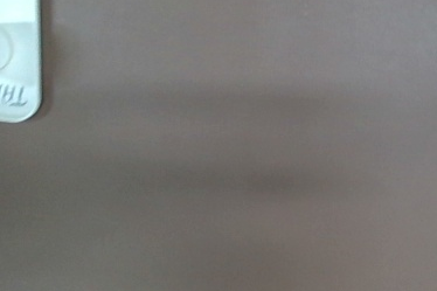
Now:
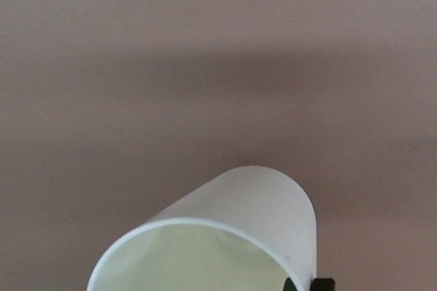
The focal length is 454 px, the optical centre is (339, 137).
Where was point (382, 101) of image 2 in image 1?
[346, 142]
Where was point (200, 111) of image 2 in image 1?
[245, 142]
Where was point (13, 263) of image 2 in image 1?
[121, 225]
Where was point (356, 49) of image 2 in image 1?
[333, 114]
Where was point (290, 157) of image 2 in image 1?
[293, 170]
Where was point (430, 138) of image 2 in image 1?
[371, 164]
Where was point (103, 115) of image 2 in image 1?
[190, 140]
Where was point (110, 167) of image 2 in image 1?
[189, 170]
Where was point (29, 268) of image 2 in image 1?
[131, 229]
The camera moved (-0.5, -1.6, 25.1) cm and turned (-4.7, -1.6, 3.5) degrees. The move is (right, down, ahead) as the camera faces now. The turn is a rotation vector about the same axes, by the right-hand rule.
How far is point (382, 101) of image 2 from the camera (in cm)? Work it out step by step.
In image 1: (346, 142)
Lens distortion: small
With the camera's turn undone = (346, 142) rotated by (4.7, 1.6, -3.5) degrees = (358, 104)
Disparity in x = 358 - 382 = -24 px
Pixels from centre = 358 - 339 = 19 px
Depth = (focal length * move right - pixels from centre * move ahead) / disparity = (454 * (-0.5) - 19 * 25.1) / (-24) = (-227 - 476.9) / (-24) = -703.9 / (-24) = 29.3 cm
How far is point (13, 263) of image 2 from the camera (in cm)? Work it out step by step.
In image 1: (121, 225)
Lens distortion: too large to triangulate
Depth ~ 34.8 cm
